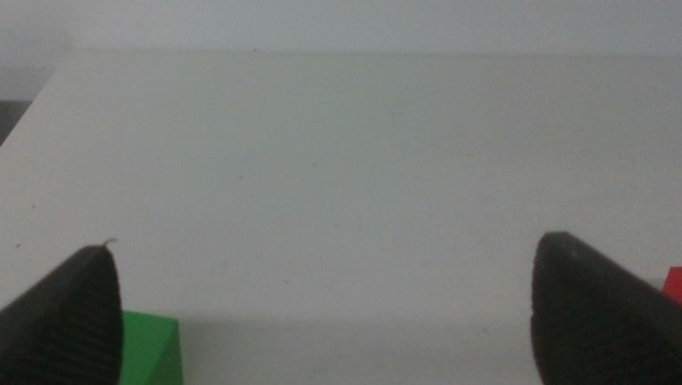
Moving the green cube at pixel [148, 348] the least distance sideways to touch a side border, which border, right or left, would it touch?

left

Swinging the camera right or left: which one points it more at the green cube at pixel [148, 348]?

left

